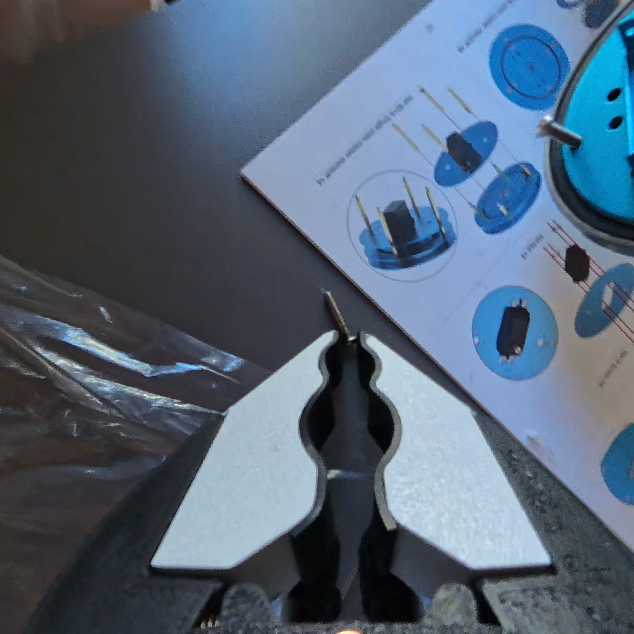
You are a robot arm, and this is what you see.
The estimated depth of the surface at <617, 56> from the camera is 13.4 centimeters.
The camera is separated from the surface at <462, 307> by 16.3 centimeters.
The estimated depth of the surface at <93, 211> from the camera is 15.7 centimeters.
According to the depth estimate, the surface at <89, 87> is 16.8 centimeters from the camera.
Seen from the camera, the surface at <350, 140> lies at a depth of 17.4 centimeters.
